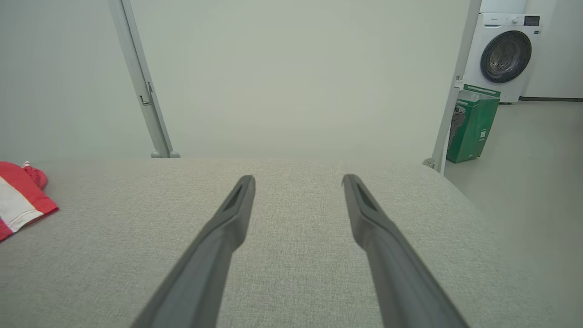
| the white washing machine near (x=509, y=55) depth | 2132mm |
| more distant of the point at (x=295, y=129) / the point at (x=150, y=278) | The point at (x=295, y=129) |
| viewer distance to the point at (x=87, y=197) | 335mm |
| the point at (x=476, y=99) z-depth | 1069mm |
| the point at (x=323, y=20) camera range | 569mm |
